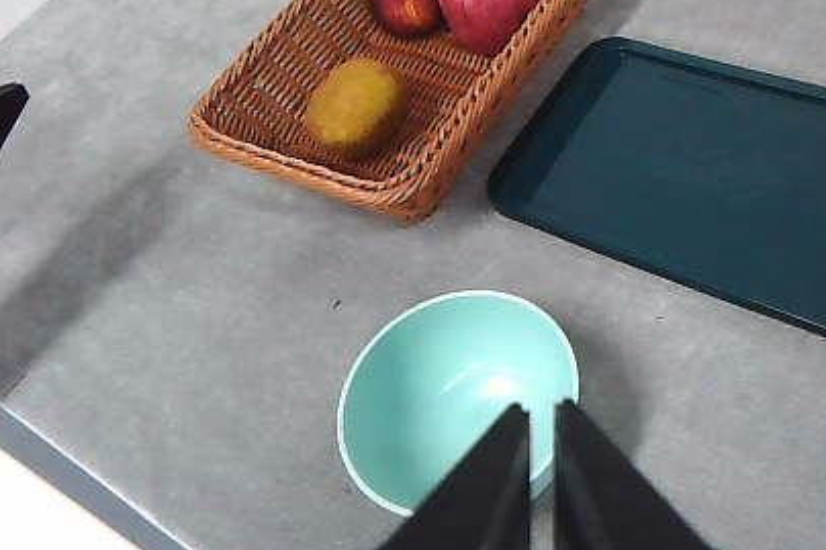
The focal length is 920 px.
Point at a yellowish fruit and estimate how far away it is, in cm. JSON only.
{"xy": [360, 101], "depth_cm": 60.8}
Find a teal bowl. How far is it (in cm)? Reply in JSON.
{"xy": [463, 387], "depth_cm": 48.6}
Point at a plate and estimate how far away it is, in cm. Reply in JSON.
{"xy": [745, 185], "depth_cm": 54.6}
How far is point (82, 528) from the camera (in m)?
0.504
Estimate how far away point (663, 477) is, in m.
0.452
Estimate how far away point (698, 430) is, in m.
0.463
